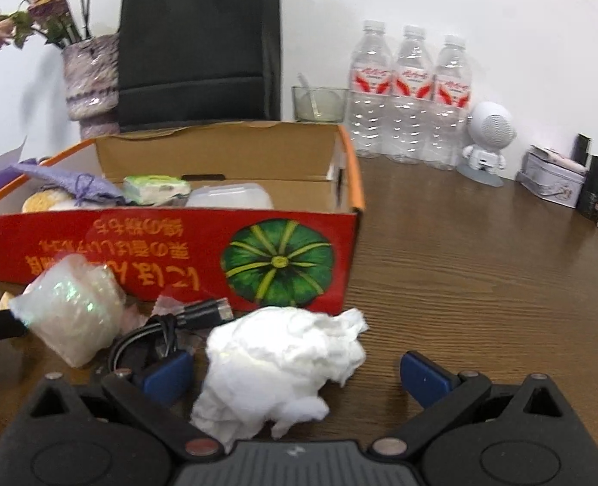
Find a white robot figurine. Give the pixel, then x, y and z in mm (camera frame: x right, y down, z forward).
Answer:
(488, 139), at (295, -172, 424)

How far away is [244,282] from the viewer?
0.577 feet

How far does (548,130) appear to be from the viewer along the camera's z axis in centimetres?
44.0

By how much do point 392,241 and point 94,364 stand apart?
0.244 meters

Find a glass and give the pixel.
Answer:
[320,103]

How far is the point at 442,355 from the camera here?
16.5 centimetres

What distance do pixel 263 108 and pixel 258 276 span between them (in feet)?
1.058

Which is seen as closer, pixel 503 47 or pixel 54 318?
pixel 54 318

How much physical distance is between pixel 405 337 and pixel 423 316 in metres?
0.025

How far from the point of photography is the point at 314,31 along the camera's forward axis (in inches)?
17.68

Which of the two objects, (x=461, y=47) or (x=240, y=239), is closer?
(x=240, y=239)

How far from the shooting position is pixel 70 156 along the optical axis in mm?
317

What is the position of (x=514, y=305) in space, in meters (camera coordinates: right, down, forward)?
(0.167, 0.043, 0.204)

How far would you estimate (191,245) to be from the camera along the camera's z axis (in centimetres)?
16.5

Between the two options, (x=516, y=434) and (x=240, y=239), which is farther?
(x=240, y=239)

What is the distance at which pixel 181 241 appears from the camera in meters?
0.164

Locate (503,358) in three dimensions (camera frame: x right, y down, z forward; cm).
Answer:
(12.9, 6.8, 16.0)

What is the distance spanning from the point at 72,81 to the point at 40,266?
43.0 centimetres

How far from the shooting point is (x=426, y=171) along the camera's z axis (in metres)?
0.463
